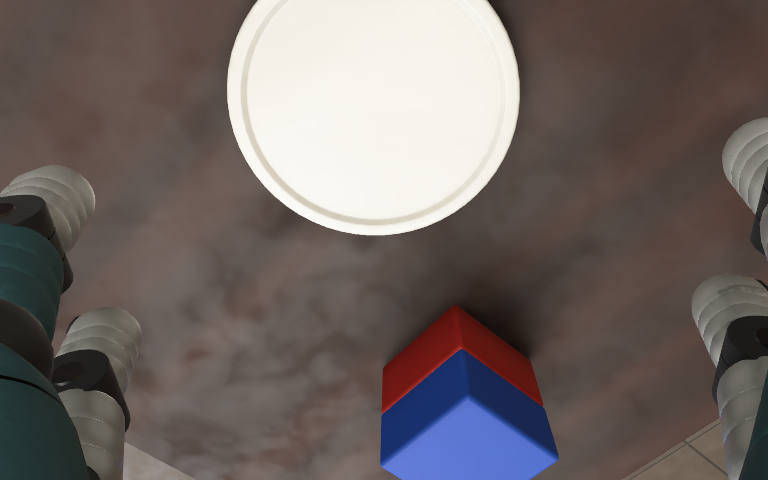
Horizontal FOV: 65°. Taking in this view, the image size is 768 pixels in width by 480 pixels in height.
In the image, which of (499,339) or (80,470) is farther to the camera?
(499,339)

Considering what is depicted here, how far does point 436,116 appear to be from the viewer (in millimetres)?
218

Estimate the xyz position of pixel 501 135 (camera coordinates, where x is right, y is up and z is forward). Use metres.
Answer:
(0.043, 0.038, 0.219)

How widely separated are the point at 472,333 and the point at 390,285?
0.040 meters

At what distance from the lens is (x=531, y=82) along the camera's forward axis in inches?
8.59

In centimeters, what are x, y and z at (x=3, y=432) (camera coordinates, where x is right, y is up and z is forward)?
(-3.7, -1.8, 5.8)

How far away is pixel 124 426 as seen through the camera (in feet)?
0.398

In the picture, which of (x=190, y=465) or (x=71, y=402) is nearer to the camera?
(x=71, y=402)

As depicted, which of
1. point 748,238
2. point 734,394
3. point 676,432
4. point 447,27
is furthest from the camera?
point 676,432

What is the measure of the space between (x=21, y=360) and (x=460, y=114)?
17.3 centimetres

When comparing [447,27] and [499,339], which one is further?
[499,339]

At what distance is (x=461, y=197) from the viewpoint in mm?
231

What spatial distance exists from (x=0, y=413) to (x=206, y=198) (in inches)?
7.44

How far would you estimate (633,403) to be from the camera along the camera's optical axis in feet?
0.961

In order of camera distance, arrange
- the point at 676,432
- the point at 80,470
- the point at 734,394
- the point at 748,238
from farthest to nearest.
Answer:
the point at 676,432
the point at 748,238
the point at 734,394
the point at 80,470

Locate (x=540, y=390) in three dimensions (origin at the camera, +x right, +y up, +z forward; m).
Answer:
(0.075, -0.072, 0.290)

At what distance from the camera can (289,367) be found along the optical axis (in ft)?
0.936

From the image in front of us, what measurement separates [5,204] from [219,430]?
0.225m

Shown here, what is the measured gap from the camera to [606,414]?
0.297m

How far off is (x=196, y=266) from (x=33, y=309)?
0.575 ft

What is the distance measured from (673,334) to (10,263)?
0.264m

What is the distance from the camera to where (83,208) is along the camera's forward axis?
123 mm

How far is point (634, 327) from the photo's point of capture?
0.888 ft
